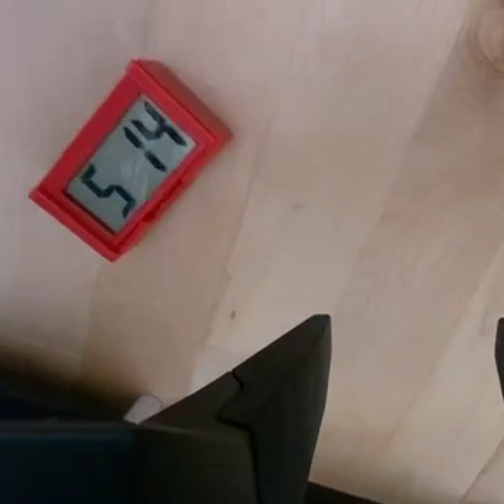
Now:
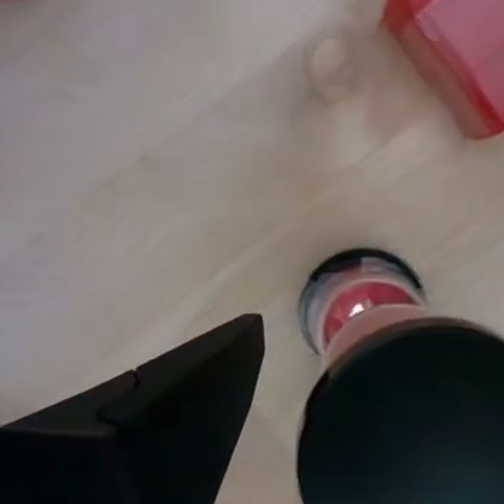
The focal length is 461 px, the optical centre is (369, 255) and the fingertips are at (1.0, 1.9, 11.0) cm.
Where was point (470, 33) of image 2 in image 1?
out of view
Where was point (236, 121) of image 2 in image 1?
[439, 143]
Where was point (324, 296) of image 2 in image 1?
out of view
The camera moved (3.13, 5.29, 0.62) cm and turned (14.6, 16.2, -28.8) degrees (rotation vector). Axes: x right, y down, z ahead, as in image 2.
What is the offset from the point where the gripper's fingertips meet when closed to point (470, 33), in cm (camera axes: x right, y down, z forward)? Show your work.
Match in image 1: out of view, so can't triangulate
Depth: about 13.9 cm
Right of the camera = (x - centre x) * depth / focal length = (470 - 369) * 13.9 / 461 = 3.0 cm
Down from the camera = (y - centre y) * depth / focal length = (33 - 255) * 13.9 / 461 = -6.7 cm
From the fingertips = (right, down, depth) - fingertips = (3.0, -6.7, 13.9) - (1.0, 1.9, 11.0) = (2.0, -8.6, 2.9) cm
Would the fingertips close on that exact spot? no
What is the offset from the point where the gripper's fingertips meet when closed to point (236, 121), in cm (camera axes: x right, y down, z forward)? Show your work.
Match in image 1: (439, 143)
Lens distortion: small
With the camera's turn undone = (439, 143) rotated by (-14.6, -16.2, 28.8) degrees = (328, 273)
Shift in y = 273 - 121 = 152 px
Pixels from centre = 273 - 255 = 18 px
Depth = (focal length * move down - pixels from centre * move ahead) / shift = (461 * 5.29 - 18 * 0.62) / 152 = (2438.69 - 11.16) / 152 = 2427.53 / 152 = 16.0 cm
Right of the camera = (x - centre x) * depth / focal length = (236 - 369) * 16.0 / 461 = -4.6 cm
Down from the camera = (y - centre y) * depth / focal length = (121 - 255) * 16.0 / 461 = -4.7 cm
From the fingertips = (right, down, depth) - fingertips = (-4.6, -4.7, 16.0) - (1.0, 1.9, 11.0) = (-5.6, -6.6, 5.0) cm
Would the fingertips close on that exact spot? no
